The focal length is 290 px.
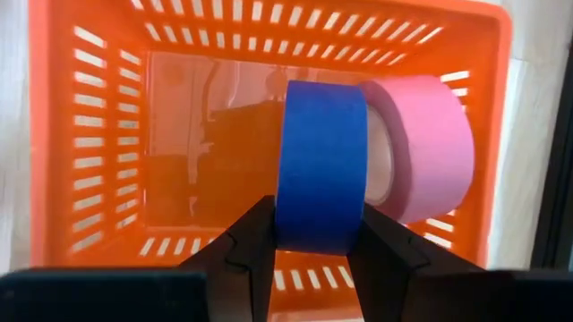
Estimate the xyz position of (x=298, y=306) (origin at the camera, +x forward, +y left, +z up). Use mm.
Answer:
(111, -5, -56)

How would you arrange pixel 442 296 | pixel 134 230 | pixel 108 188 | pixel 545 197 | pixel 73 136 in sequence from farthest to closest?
pixel 545 197 > pixel 134 230 > pixel 108 188 > pixel 73 136 > pixel 442 296

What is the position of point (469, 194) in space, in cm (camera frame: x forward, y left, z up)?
(10.9, -7.0, -1.3)

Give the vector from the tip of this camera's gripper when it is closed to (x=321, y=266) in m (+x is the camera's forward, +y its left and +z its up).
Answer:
(0.017, -0.005, -0.028)

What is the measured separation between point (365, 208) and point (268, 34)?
7.6 centimetres

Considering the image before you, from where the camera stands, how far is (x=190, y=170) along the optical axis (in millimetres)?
139

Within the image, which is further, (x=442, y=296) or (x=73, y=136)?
(x=73, y=136)

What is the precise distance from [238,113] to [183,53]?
0.036 metres

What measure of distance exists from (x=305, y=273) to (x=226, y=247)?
0.226 feet

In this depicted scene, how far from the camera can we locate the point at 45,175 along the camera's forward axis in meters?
0.079

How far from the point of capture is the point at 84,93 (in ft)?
0.298

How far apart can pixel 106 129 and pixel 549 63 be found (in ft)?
0.789

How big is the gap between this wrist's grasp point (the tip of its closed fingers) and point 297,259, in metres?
0.030

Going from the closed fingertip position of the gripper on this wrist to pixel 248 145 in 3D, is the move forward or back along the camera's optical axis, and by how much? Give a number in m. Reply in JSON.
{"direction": "forward", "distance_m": 0.033}

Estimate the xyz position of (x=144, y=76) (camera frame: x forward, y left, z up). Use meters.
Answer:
(0.128, 0.063, 0.037)

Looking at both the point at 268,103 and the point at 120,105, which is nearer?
the point at 120,105

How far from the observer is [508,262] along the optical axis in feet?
0.593

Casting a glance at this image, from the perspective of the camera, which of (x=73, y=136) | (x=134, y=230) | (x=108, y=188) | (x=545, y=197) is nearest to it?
(x=73, y=136)

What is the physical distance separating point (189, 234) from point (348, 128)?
97 millimetres

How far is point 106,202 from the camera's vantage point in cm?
10.8

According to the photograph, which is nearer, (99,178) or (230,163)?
(99,178)

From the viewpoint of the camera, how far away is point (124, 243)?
0.406 feet

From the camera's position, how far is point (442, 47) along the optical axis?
0.382 feet

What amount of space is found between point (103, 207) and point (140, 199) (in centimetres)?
2.6

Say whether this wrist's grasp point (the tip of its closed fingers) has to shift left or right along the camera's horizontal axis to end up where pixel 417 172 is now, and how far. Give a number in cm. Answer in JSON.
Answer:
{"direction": "right", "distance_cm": 3.0}

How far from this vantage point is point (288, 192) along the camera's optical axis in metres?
0.079

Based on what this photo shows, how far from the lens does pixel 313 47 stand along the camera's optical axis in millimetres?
124
